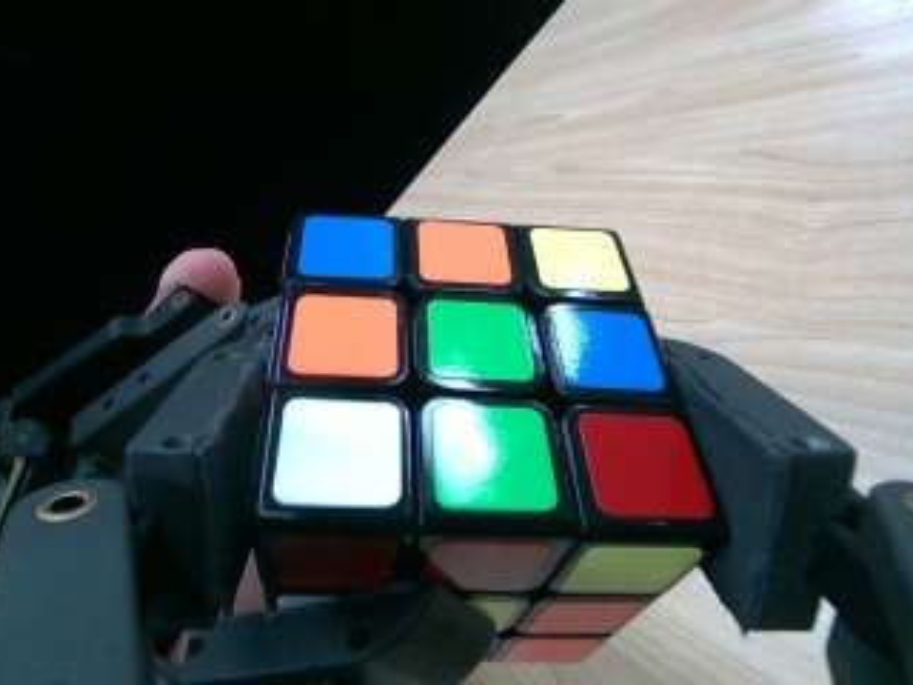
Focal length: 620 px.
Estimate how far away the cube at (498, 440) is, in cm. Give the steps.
Actual span: about 5.6 cm
Opposite edges: (267, 426), (700, 454)
Span in the image = sqrt((700 - 267)^2 + (454 - 426)^2) = 434 px
Distance from the camera = focal length * actual span / span in the image = 620 * 5.6 / 434 = 8.0 cm
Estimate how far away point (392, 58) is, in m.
1.122
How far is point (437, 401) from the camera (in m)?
0.081
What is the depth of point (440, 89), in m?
1.188
